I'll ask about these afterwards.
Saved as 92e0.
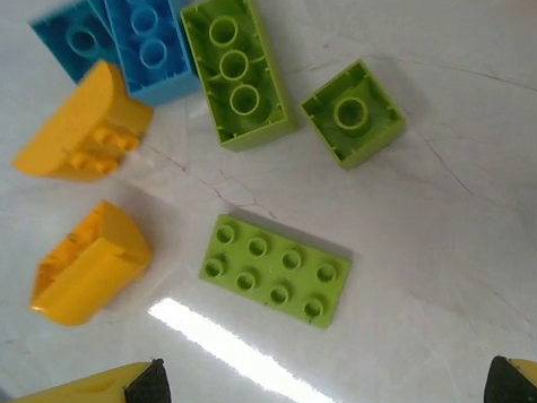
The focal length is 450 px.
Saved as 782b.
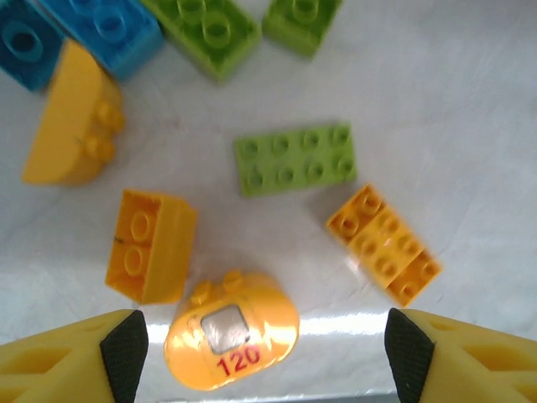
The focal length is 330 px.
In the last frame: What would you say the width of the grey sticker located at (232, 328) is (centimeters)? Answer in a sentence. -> The grey sticker located at (232, 328) is approximately 1.9 centimeters in width.
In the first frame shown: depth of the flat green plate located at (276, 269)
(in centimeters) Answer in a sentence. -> The depth of the flat green plate located at (276, 269) is 19.6 centimeters.
